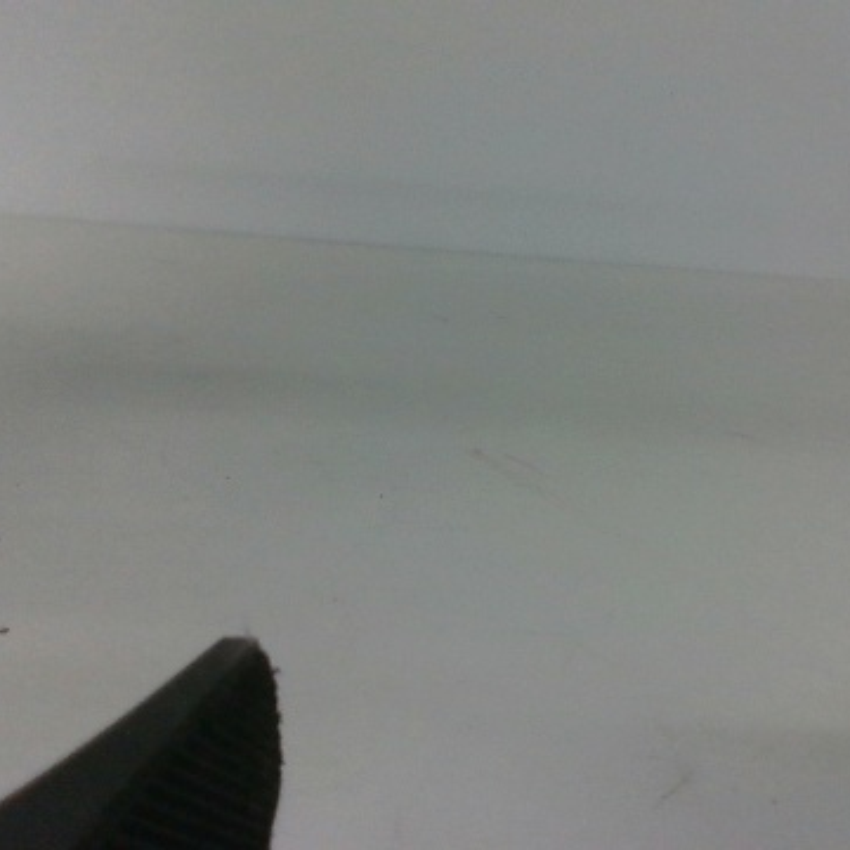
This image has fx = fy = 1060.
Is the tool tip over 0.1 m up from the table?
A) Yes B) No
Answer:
A
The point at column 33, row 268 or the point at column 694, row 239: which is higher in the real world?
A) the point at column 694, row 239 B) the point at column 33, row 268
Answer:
A
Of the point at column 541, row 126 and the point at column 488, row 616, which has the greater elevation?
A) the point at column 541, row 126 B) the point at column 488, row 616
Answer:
A
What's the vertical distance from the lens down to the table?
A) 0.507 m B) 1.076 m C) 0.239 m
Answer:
C
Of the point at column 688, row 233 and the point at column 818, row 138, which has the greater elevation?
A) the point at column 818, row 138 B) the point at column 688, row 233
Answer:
A
